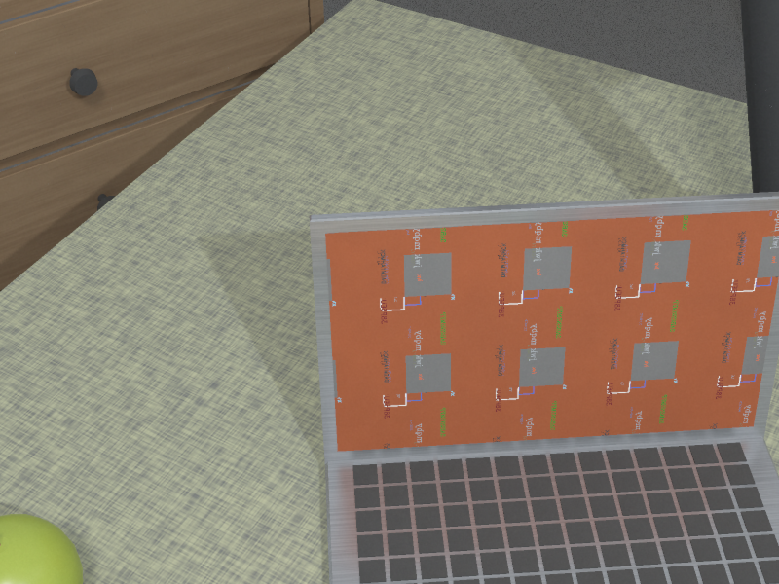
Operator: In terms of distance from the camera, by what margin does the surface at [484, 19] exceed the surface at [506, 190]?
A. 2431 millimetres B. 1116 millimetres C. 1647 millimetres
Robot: C.
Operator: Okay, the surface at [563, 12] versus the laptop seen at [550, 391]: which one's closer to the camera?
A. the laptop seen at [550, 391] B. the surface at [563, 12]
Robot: A.
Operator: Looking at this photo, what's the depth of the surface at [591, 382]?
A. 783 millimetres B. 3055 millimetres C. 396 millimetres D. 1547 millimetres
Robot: A.
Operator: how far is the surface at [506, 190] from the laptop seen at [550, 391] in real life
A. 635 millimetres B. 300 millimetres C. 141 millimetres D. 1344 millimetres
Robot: B.
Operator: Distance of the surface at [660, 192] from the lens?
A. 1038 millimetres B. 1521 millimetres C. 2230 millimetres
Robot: A.
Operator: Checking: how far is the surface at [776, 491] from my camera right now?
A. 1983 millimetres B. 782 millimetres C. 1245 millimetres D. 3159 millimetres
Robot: B.
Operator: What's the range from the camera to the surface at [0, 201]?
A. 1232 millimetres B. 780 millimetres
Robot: A.
